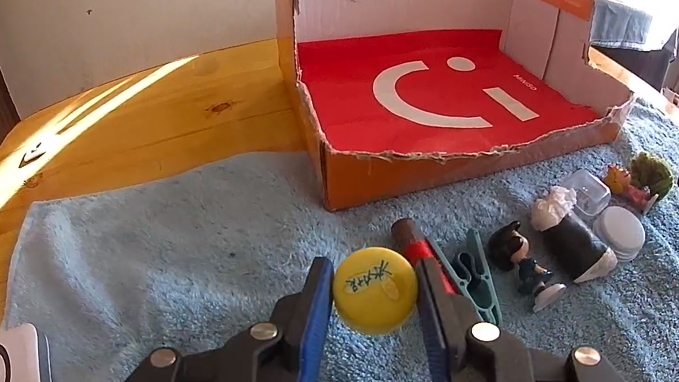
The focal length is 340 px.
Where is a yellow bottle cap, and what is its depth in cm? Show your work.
Position in the image: (375, 290)
Endpoints: (375, 246), (375, 335)
Size in the image = 335 - 246 = 89 px
Real size ≈ 3.0 cm
Depth = focal length · real size / size in the image = 340 · 3.0 / 89 = 11.5 cm
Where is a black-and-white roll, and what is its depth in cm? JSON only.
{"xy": [569, 234], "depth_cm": 17.0}
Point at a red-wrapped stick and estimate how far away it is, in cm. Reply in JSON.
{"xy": [412, 240], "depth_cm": 17.3}
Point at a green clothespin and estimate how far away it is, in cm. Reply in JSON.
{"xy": [476, 280], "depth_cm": 16.1}
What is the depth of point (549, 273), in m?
0.15
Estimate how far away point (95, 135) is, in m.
0.27
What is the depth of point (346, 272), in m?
0.11
